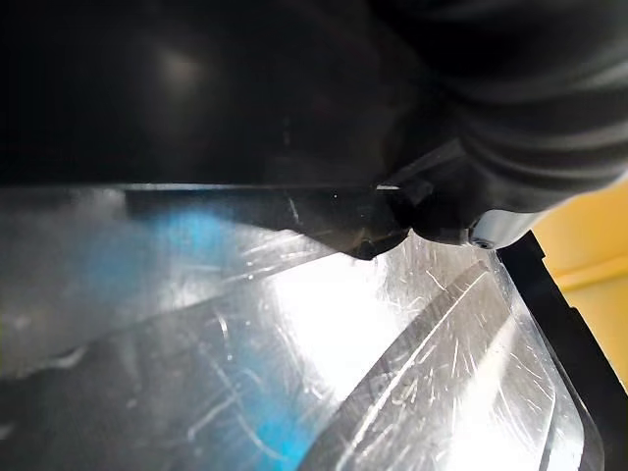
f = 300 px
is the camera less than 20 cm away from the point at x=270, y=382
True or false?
True.
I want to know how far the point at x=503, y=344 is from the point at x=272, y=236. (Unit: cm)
12.2 cm.
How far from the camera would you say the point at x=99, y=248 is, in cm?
7.1 cm.
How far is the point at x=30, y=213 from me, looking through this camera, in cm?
6.4 cm.
